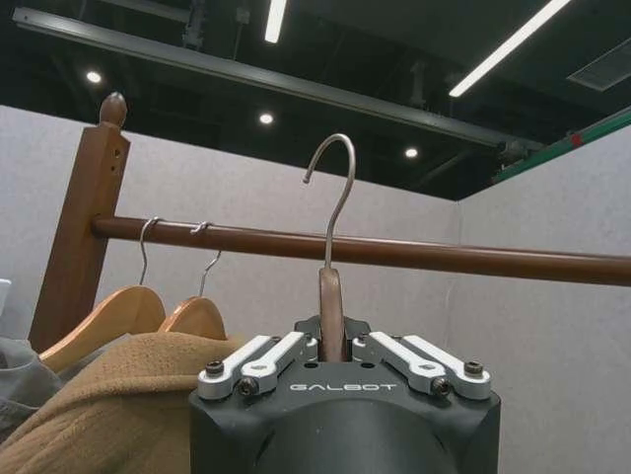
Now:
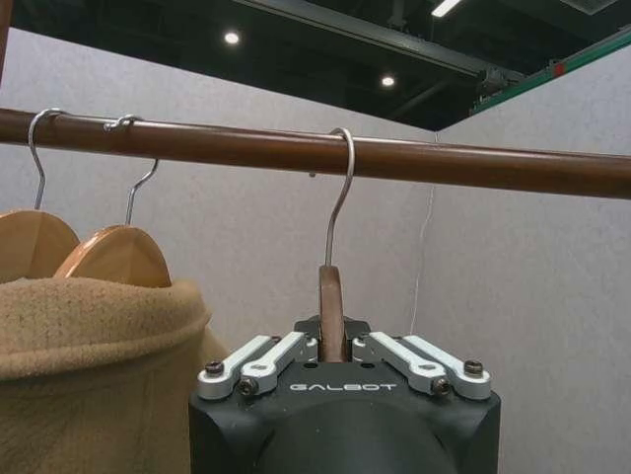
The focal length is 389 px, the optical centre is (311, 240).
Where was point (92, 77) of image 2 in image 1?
[146, 159]
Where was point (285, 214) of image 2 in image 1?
[313, 280]
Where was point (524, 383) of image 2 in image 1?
[561, 458]
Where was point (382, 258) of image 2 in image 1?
[408, 323]
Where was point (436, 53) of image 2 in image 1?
[455, 127]
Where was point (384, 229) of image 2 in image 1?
[409, 295]
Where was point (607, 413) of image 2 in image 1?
out of view
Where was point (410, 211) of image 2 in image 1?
[435, 277]
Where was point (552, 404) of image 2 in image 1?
out of view
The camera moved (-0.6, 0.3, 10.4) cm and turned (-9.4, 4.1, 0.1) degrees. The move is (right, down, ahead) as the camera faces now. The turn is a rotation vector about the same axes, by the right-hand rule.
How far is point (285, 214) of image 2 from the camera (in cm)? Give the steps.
Match in image 1: (313, 280)
Lens distortion: small
With the camera's turn undone = (313, 280) rotated by (9.4, -4.1, -0.1) degrees = (285, 216)
Parallax in y = 216 - 214 = 2 px, too small to triangulate
Depth: about 202.5 cm
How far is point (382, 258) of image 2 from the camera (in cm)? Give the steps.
Match in image 1: (408, 323)
Lens distortion: small
With the camera's turn undone = (408, 323) rotated by (9.4, -4.1, -0.1) degrees = (377, 257)
Parallax in x = 377 - 382 = -5 px, too small to triangulate
Depth: about 219.3 cm
